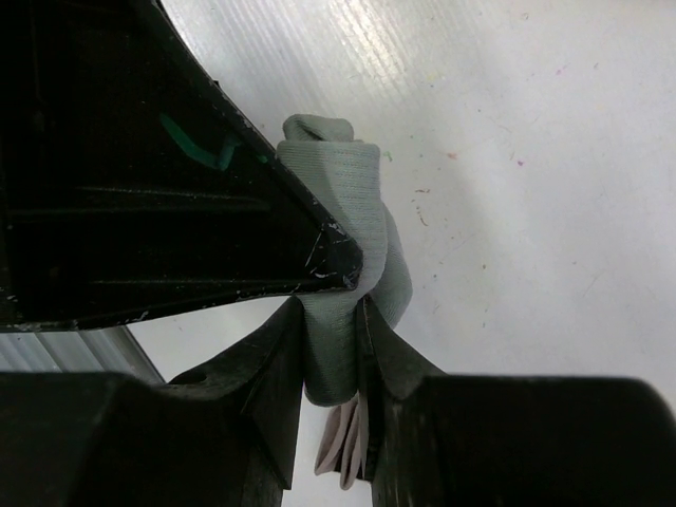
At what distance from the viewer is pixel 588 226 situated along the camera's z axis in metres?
0.256

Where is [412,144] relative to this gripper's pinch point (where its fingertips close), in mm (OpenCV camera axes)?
(46, -84, 104)

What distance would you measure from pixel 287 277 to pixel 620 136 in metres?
0.235

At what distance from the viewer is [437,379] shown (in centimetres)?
3.4

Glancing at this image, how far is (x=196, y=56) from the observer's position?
0.250 metres

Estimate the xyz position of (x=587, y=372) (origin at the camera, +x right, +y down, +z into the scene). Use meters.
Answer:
(0.162, 0.081, 0.277)

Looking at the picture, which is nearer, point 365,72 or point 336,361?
point 336,361

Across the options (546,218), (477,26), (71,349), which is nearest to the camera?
(477,26)

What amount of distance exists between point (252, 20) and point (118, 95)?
19.3 centimetres

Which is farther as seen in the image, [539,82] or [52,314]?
[539,82]

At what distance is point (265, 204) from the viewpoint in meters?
0.101

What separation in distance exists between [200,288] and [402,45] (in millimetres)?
203

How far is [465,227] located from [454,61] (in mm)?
99

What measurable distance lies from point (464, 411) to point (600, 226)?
27.0 centimetres

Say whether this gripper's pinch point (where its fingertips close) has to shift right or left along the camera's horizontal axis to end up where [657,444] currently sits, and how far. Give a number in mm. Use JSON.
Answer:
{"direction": "right", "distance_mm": 30}

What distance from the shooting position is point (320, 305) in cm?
12.2

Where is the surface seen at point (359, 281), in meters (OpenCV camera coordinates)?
(0.004, 0.009, 0.129)

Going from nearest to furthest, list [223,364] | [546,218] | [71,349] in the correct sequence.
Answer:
1. [223,364]
2. [546,218]
3. [71,349]

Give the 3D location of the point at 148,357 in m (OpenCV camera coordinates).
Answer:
(-0.142, 0.076, 0.295)

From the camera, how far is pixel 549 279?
0.265 m

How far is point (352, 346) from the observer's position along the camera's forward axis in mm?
94

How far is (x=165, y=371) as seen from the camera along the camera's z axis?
29.7cm

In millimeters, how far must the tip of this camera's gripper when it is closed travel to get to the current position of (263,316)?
145

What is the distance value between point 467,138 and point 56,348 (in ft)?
1.037

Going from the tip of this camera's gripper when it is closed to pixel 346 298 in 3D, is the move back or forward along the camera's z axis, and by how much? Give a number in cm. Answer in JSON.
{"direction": "back", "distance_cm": 2.4}

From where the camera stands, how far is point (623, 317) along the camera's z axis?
0.876 ft
